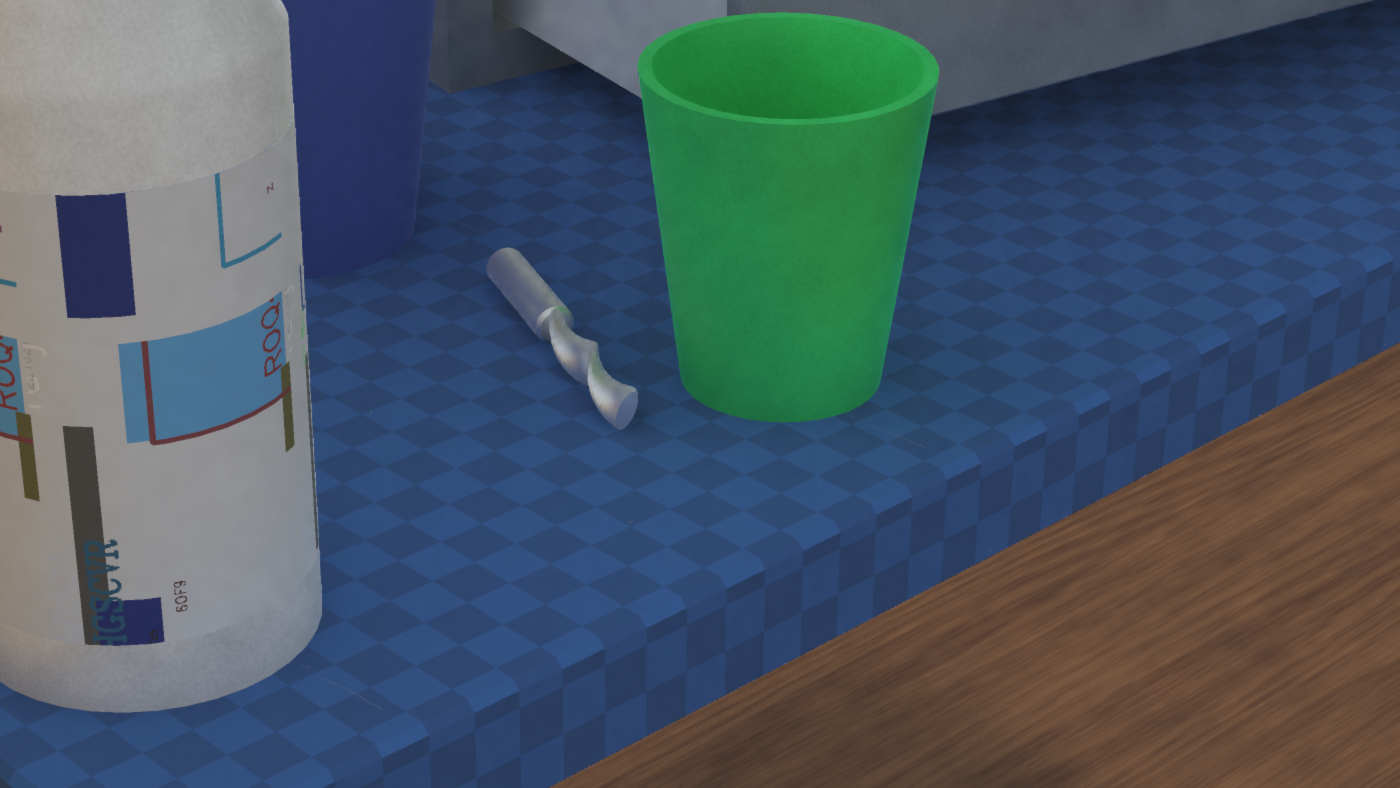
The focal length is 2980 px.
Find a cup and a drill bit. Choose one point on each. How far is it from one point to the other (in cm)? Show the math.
Cup: pixel (784, 203), depth ≈ 63.5 cm
Drill bit: pixel (561, 334), depth ≈ 68.9 cm
Gap across the image ≈ 5.7 cm
Depth gap = 68.9 - 63.5 = 5.4 cm
Distance = √(gap across the image² + depth gap²) = √(5.7² + 5.4²) = 7.9 cm
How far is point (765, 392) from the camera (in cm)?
66.4
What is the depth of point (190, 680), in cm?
56.4
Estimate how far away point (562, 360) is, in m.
0.69
